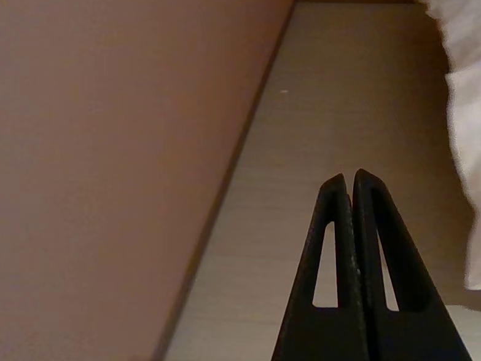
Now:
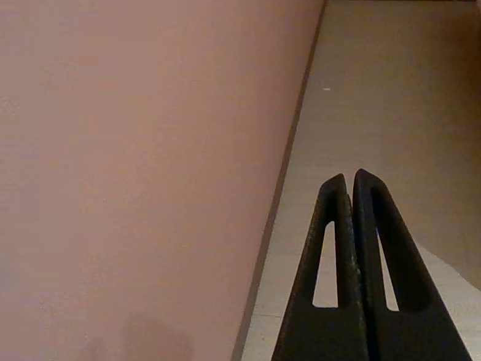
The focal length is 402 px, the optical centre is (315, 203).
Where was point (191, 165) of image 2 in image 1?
[80, 168]
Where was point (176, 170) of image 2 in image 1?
[57, 172]
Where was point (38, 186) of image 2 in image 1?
out of view
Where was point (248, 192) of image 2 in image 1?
[174, 194]
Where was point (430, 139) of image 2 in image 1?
[380, 141]
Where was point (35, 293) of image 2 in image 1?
out of view
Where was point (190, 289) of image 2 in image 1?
[84, 290]
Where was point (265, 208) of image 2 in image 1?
[202, 210]
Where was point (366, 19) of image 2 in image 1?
[331, 22]
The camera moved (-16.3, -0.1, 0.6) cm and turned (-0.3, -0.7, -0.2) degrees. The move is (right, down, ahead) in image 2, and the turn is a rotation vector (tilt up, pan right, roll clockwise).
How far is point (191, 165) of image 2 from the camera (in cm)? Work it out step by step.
Same point in image 1: (80, 168)
Lens distortion: small
Corrected for the turn = (80, 168) rotated by (0.3, 0.7, 0.2) degrees = (87, 165)
Parallax in x = 87 - 191 = -104 px
Pixels from centre = 87 - 315 = -228 px
Depth = (focal length * move right - pixels from centre * move ahead) / parallax = (402 * (-16.3) - (-228) * 0.6) / (-104) = (-6552.6 - (-136.8)) / (-104) = -6415.8 / (-104) = 61.7 cm
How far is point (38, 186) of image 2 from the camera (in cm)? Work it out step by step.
Same point in image 1: out of view, so can't triangulate
Depth by eye ~ 31.7 cm
